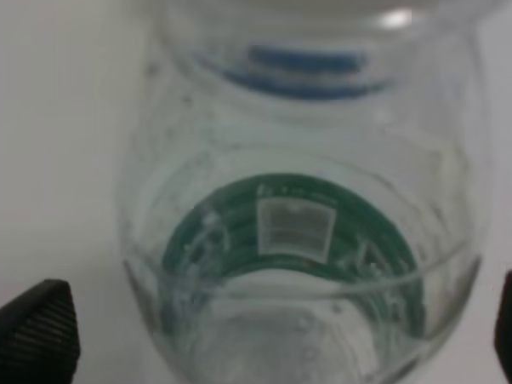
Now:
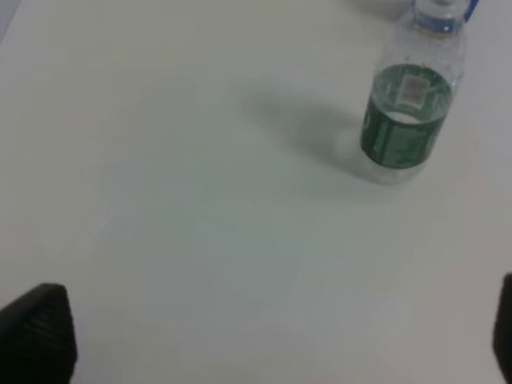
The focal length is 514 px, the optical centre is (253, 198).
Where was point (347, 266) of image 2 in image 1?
out of view
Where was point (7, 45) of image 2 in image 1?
out of view
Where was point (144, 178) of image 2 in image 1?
out of view
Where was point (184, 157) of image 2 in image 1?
out of view
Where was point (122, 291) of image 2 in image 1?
out of view
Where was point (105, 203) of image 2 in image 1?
out of view
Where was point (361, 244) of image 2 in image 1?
out of view
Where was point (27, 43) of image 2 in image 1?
out of view
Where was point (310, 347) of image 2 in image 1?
out of view
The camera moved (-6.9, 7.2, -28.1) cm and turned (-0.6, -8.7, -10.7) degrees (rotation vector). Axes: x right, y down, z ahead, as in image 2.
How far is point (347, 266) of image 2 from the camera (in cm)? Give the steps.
Same point in image 1: out of view, so can't triangulate
Depth ~ 37.8 cm
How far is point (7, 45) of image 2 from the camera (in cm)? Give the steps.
Same point in image 1: out of view, so can't triangulate
Depth ~ 54.2 cm
